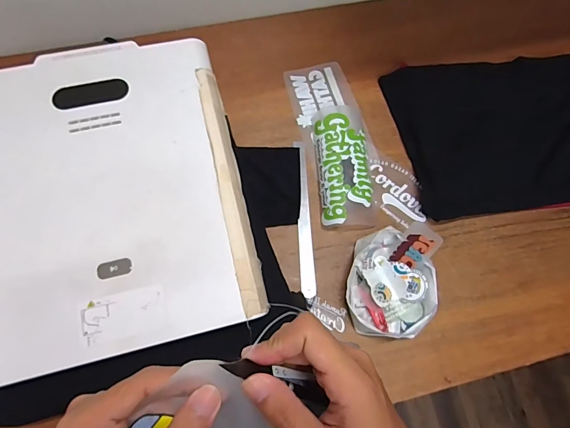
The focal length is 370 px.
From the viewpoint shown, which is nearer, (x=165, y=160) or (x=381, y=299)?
(x=165, y=160)

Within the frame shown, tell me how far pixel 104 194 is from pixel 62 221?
71 millimetres

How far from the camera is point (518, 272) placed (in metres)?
0.742

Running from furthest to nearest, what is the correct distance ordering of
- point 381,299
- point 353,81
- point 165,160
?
point 353,81 > point 381,299 > point 165,160

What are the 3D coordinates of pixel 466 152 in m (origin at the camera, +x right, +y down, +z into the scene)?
(0.387, -0.130, 0.784)

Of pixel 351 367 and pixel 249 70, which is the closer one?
pixel 351 367

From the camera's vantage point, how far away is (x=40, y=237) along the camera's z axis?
1.803ft

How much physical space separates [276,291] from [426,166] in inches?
16.89

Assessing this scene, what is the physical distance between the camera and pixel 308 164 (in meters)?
0.796

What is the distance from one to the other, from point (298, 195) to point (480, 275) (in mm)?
401

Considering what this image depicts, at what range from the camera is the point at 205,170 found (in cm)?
58.7

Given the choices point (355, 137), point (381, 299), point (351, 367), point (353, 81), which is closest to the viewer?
point (351, 367)

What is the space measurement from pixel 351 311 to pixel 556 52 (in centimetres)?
80.4

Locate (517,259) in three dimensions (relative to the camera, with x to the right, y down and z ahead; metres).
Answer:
(0.473, 0.092, 0.750)

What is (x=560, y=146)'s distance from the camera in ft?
2.590

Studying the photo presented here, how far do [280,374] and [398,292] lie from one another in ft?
1.699

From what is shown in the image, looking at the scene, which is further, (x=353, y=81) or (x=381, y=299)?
(x=353, y=81)

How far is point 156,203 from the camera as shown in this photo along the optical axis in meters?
0.568

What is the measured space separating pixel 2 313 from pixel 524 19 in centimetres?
126.1

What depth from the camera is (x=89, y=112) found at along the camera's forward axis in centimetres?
61.1

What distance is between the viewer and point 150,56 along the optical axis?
641 millimetres

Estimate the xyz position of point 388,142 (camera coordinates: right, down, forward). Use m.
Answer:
(0.230, -0.159, 0.818)

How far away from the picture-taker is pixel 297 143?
0.805m
